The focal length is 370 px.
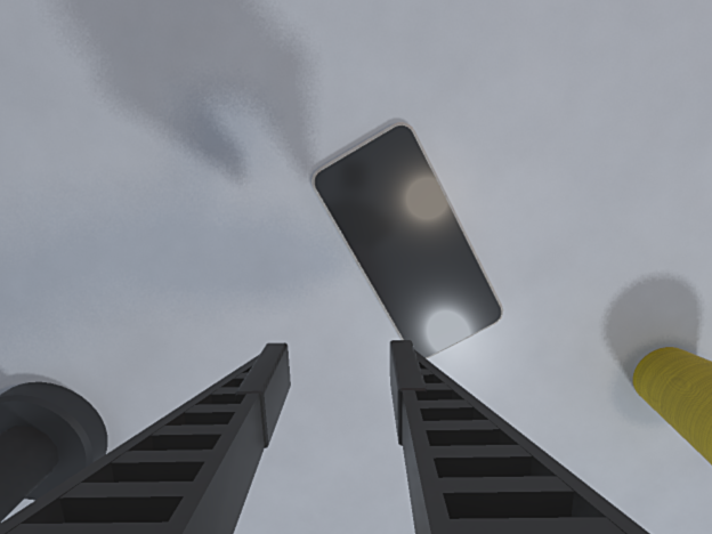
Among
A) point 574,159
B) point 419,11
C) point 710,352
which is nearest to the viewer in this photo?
point 419,11

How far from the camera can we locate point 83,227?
0.249 meters

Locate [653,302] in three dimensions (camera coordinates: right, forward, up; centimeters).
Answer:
(21.3, 26.4, -2.6)

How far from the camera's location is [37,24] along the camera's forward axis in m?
0.221

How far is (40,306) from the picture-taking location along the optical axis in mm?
262

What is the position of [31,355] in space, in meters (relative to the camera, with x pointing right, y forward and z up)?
(-0.238, 0.271, -0.065)

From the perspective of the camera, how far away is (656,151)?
0.786ft

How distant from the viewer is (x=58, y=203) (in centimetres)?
24.6

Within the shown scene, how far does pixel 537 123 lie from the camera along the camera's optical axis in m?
0.235

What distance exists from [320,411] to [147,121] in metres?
0.233

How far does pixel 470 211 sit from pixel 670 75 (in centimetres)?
14.5

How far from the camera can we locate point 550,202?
0.247 metres

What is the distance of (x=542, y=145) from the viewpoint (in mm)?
238

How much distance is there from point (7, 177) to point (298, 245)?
19.3 centimetres

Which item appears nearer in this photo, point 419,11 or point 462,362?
point 419,11

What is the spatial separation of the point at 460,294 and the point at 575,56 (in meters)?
0.164
